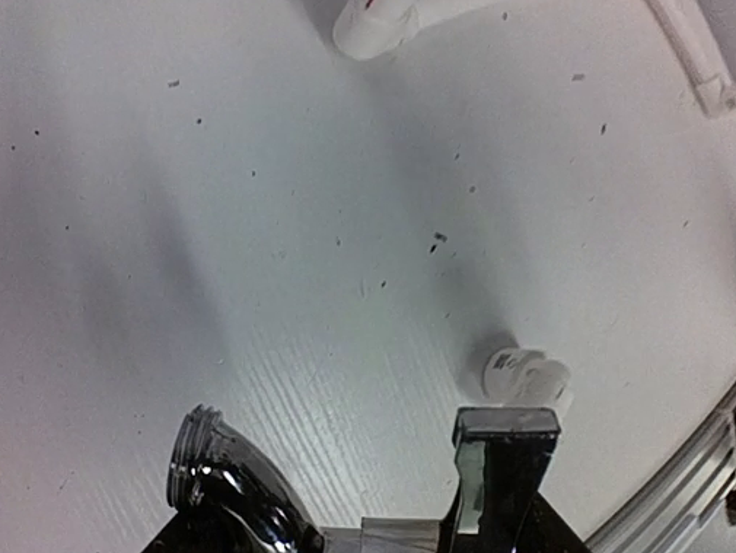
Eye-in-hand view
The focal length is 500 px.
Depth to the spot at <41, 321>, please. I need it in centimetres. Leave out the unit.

20.9

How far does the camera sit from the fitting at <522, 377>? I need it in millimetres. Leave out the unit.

264

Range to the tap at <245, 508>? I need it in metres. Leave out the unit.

0.079

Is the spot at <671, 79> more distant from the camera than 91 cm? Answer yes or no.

No.

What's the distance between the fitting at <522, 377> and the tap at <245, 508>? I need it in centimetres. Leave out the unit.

21.4

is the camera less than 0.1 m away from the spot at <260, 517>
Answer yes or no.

Yes.

